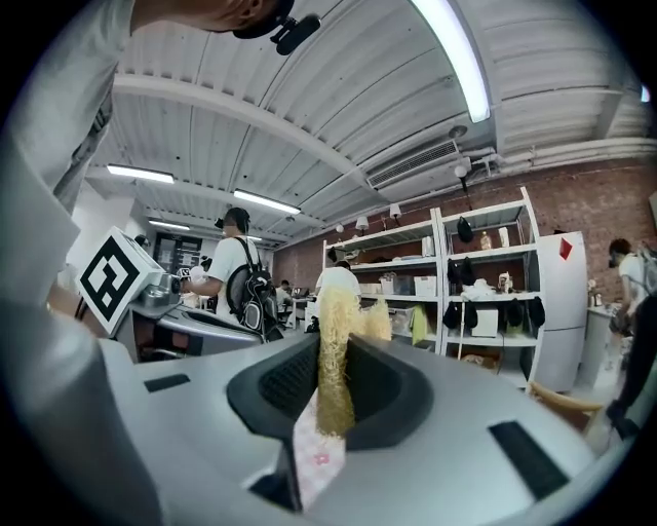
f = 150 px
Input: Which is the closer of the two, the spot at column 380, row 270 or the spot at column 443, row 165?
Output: The spot at column 443, row 165 is the nearer one.
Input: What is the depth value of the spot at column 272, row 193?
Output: I'd estimate 2.83 meters.
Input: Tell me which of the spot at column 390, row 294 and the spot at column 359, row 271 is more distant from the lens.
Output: Farther: the spot at column 359, row 271
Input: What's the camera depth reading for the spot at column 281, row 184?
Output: Somewhere near 2.54 meters.
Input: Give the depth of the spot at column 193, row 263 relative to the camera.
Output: 4.22 meters.
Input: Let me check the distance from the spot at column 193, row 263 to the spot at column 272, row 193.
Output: About 4.14 meters.
